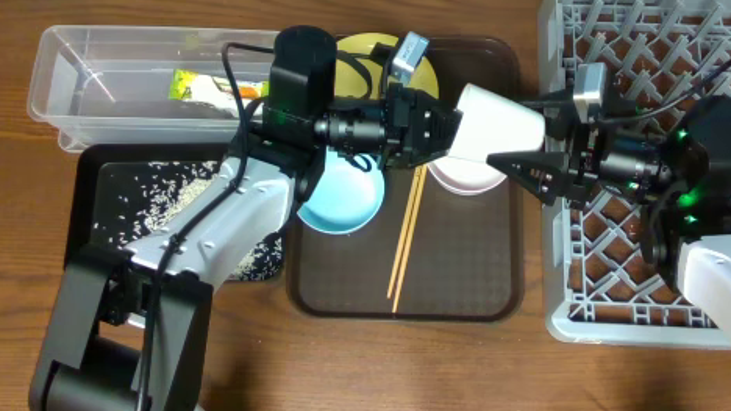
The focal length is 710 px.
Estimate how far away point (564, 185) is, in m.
0.665
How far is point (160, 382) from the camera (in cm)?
44.8
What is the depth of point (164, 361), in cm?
44.8
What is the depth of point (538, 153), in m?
0.669
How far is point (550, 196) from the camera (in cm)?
68.8
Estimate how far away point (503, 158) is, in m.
0.686
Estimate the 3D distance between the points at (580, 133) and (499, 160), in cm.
8.0
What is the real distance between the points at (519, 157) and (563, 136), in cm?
9.0
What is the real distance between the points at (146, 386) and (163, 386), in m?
0.012
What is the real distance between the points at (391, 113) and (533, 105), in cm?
14.7
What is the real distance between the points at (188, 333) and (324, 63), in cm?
27.6
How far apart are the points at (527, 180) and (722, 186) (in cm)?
17.3
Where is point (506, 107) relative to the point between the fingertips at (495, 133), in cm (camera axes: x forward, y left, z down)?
0.8, -1.2, -2.7
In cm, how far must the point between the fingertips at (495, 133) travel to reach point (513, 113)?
3.2
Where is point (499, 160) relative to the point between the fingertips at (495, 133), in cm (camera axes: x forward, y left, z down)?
-2.0, 0.0, 2.7
